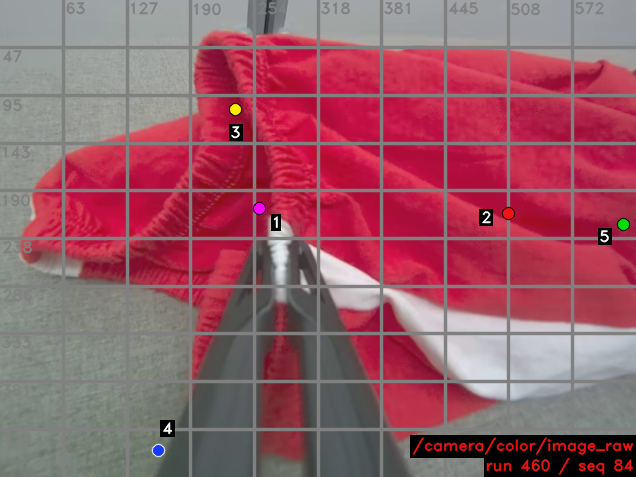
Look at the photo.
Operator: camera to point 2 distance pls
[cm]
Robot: 12.7 cm.
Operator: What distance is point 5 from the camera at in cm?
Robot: 12.8 cm.
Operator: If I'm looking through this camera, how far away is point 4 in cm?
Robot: 10.6 cm.
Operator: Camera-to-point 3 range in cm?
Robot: 11.4 cm.
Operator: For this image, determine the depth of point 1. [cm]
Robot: 12.4 cm.
